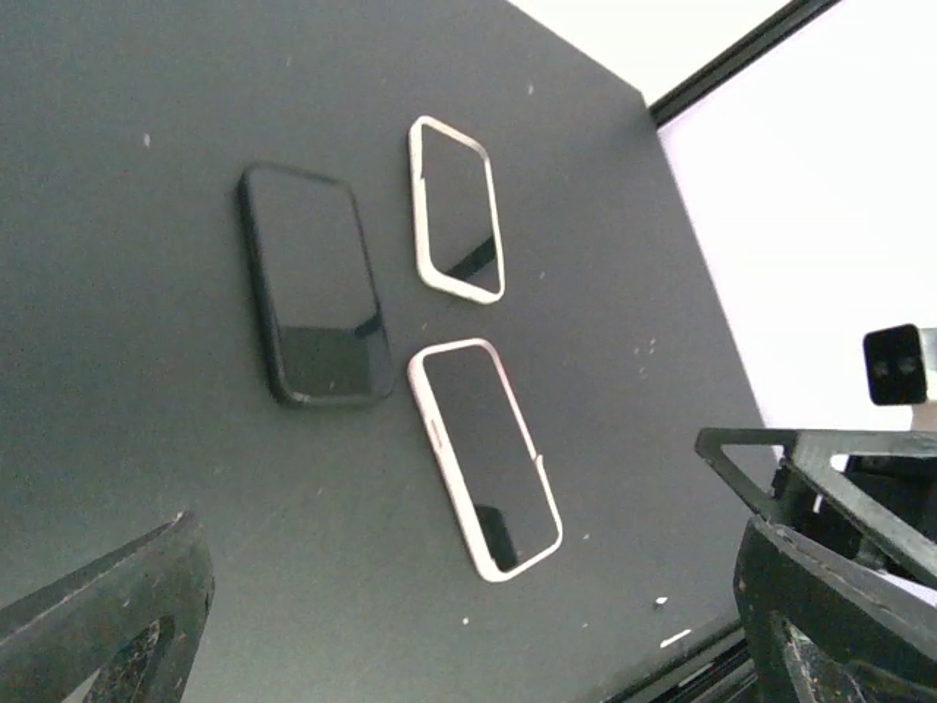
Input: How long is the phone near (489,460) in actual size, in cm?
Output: 15.7 centimeters
